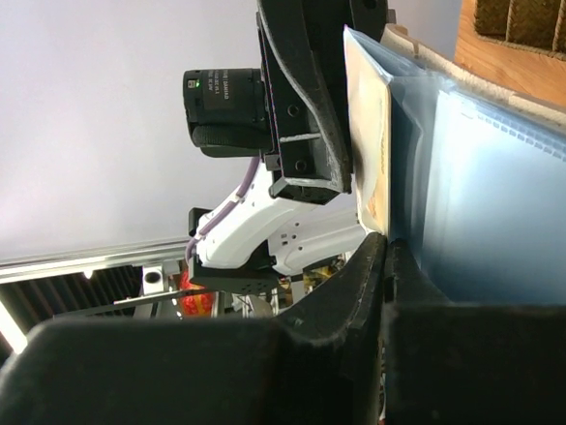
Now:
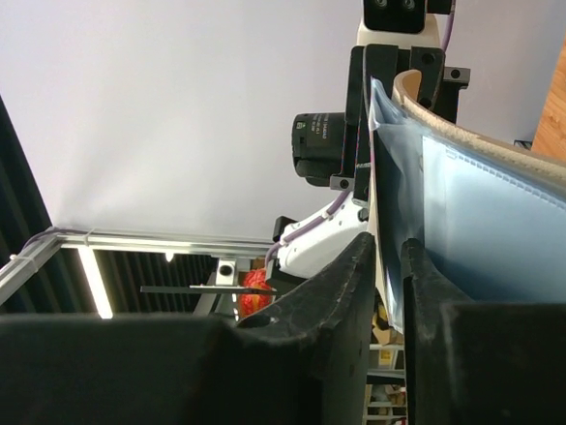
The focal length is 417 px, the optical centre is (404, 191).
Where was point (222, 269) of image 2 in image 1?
[147, 277]
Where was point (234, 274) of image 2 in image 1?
[163, 279]
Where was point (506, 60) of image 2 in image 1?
[411, 10]
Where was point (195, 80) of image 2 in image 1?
[65, 74]
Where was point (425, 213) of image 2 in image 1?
moved
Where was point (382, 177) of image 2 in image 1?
moved
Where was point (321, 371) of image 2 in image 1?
on the gripper
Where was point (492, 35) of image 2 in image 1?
out of view
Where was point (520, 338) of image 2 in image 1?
on the gripper
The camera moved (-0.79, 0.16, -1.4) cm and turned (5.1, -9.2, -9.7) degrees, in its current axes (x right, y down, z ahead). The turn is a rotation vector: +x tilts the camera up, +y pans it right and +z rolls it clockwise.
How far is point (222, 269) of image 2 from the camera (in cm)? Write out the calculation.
Same point in image 1: (147, 277)
Lens distortion: small
With the camera's turn undone = (147, 277) rotated by (-5.1, 9.2, 9.7) degrees = (215, 271)
Shift in x = 215 - 222 = -7 px, too small to triangulate
Depth ≈ 88.7 cm
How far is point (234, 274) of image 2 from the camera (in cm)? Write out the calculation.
Same point in image 1: (163, 279)
Lens distortion: small
With the camera's turn undone = (163, 279) rotated by (-5.1, 9.2, 9.7) degrees = (228, 276)
Shift in x = 228 - 234 = -6 px, too small to triangulate
Depth ≈ 89.0 cm
